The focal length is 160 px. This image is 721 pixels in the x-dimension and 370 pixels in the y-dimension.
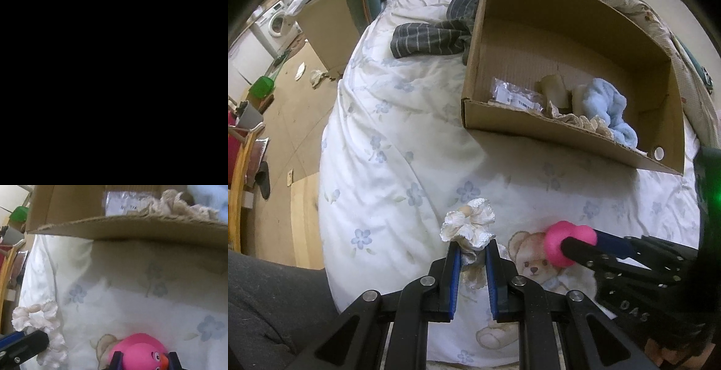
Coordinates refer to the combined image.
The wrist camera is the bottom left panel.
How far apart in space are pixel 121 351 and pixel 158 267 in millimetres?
85

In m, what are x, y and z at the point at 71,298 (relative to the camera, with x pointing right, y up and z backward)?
(-0.053, -0.024, -0.198)

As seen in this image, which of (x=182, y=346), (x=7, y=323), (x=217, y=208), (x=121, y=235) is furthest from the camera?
(x=7, y=323)

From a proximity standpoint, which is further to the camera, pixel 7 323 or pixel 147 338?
pixel 7 323

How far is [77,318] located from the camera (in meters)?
0.185

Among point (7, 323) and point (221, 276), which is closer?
point (221, 276)

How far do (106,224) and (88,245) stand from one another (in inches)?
4.40

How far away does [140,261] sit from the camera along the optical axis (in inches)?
6.49

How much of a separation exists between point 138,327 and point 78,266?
4.29 inches

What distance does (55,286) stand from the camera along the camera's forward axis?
0.222 m

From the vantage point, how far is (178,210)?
0.089 m

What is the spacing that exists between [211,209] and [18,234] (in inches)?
75.46

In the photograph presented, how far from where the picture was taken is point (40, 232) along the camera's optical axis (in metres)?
0.139

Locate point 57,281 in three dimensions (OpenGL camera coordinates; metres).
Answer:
(-0.081, -0.002, -0.224)

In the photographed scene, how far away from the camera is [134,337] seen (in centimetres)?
13.5

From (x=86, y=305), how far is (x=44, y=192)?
0.441 feet

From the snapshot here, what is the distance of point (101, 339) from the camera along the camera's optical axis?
16.0 centimetres

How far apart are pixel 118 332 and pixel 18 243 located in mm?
1778

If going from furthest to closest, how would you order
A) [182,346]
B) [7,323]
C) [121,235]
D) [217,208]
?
[7,323]
[121,235]
[182,346]
[217,208]

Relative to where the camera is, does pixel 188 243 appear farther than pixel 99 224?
Yes

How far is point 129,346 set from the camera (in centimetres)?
11.7

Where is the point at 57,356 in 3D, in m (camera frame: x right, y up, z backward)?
(-0.057, -0.070, -0.136)

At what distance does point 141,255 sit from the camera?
0.166m
